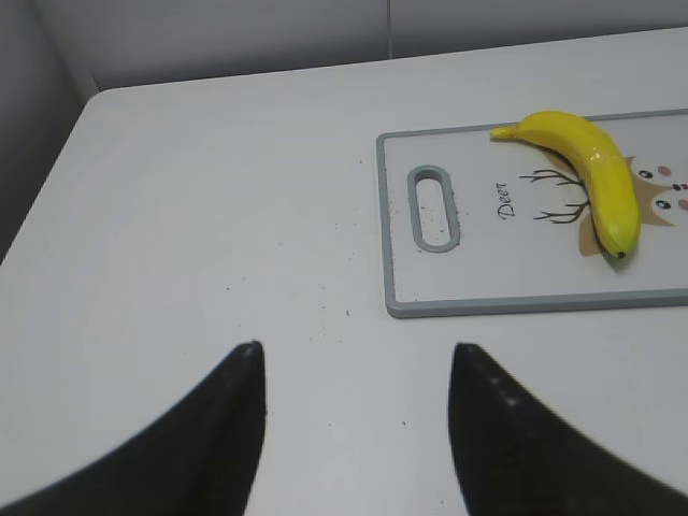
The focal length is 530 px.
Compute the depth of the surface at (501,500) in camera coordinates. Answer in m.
0.086 meters

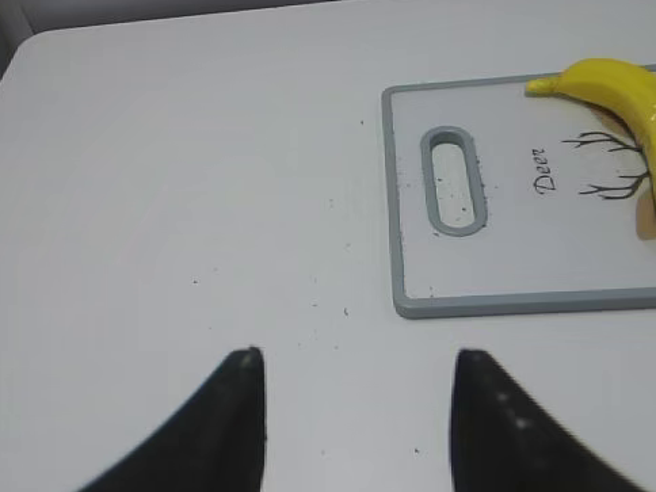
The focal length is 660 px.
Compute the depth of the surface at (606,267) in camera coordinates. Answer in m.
0.408 meters

